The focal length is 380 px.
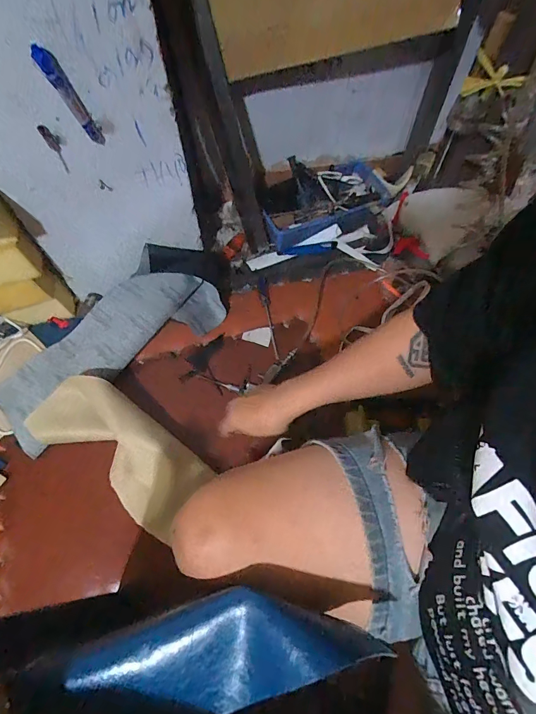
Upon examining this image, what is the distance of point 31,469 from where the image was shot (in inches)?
29.21

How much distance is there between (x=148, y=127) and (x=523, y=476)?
0.689m

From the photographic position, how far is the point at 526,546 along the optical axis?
0.272 metres

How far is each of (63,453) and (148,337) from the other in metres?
0.286

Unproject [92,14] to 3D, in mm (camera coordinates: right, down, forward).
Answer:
(-224, -437, 487)

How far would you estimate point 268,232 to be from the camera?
3.106 ft

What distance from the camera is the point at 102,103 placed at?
1.878 ft

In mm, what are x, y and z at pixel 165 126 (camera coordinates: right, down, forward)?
(-170, -381, 631)

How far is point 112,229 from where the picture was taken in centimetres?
77.3

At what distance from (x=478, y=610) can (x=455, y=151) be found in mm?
813

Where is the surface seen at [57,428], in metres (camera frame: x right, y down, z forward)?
(-0.408, 0.138, 0.742)

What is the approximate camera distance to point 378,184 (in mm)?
1000

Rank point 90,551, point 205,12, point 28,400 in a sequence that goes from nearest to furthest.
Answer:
point 205,12 < point 90,551 < point 28,400

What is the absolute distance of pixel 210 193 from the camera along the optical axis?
93.5 cm

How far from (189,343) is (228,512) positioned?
530 millimetres

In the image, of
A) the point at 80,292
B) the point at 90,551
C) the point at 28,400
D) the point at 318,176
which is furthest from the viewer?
the point at 318,176

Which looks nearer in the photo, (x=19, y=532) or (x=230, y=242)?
(x=19, y=532)

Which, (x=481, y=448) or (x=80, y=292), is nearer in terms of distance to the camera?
(x=481, y=448)

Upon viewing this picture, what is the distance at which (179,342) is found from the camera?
85.0 centimetres

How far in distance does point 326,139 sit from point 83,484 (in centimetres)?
106.5

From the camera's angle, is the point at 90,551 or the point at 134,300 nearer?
the point at 90,551

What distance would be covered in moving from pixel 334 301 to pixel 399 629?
69.4 cm

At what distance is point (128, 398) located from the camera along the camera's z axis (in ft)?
2.436
